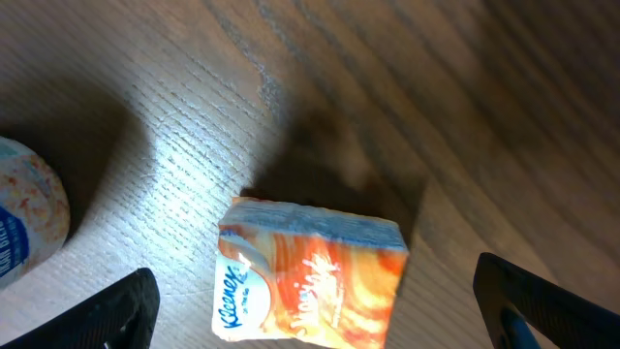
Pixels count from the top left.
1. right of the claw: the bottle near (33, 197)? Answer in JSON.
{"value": false}
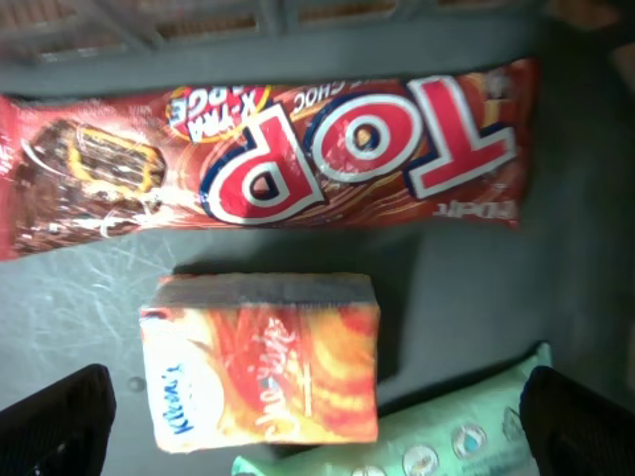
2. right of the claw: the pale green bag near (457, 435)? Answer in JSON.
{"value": true}
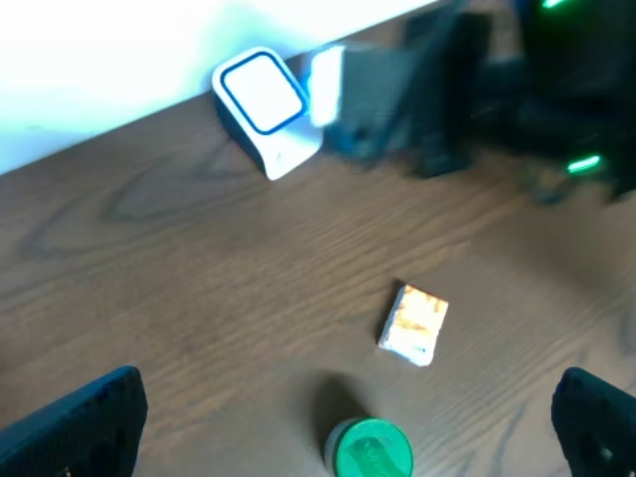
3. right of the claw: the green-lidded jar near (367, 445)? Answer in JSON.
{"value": true}
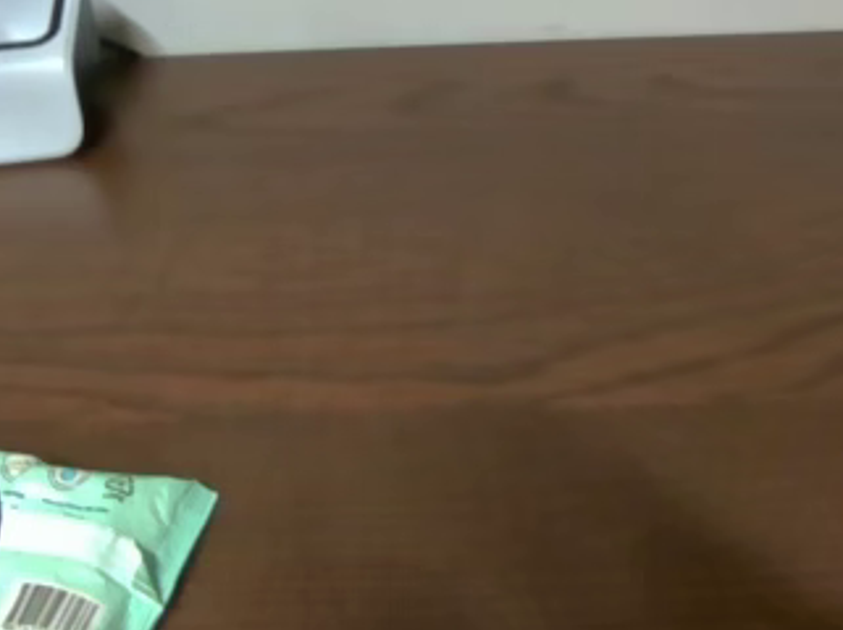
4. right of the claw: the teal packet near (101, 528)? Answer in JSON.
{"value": false}
